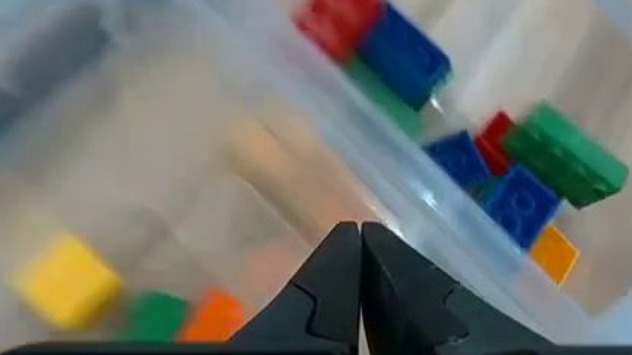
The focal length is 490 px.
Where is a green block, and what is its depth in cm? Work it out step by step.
Location: (548, 144)
Opposite edges: (521, 122), (610, 195)
Size in the image = sqrt((610 - 521)**2 + (195 - 122)**2) = 115 px
Actual size ~ 6.3 cm
Distance = focal length * actual size / size in the image = 490 * 6.3 / 115 = 26.8 cm
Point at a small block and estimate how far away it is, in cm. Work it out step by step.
Location: (454, 154)
Opposite edges: (445, 138), (472, 187)
Size in the image = sqrt((472 - 445)**2 + (187 - 138)**2) = 56 px
Actual size ~ 3.2 cm
Distance = focal length * actual size / size in the image = 490 * 3.2 / 56 = 28.0 cm
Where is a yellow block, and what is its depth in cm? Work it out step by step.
Location: (68, 286)
Opposite edges: (41, 258), (97, 314)
Size in the image = sqrt((97 - 41)**2 + (314 - 258)**2) = 79 px
Actual size ~ 3.3 cm
Distance = focal length * actual size / size in the image = 490 * 3.3 / 79 = 20.5 cm
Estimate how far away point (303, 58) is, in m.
0.301
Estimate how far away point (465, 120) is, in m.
0.319
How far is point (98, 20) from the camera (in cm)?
27.0
